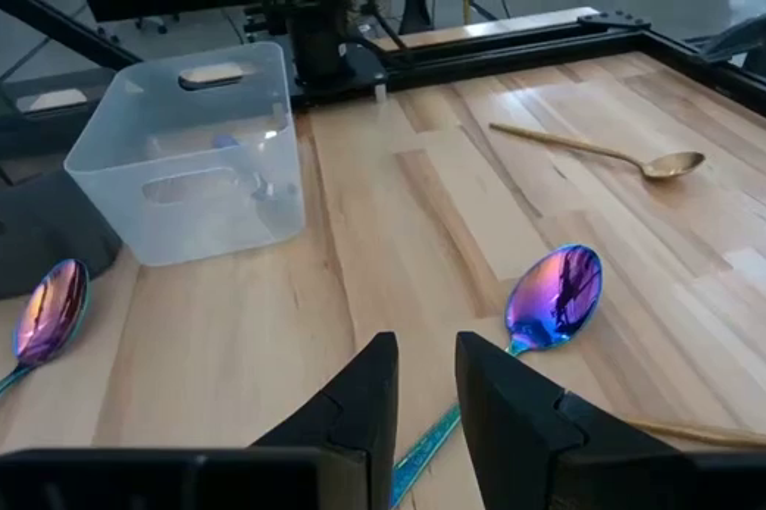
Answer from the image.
Question: After exchanging the two side halves of this picture, would the left half contain the iridescent purple spoon at (556, 294)?
Answer: yes

Question: If the gold spoon at (671, 166) and the iridescent purple spoon at (556, 294) were both pushed rightward across the camera's view, which of the iridescent purple spoon at (556, 294) or the gold spoon at (671, 166) would be in the lead?
Answer: the gold spoon

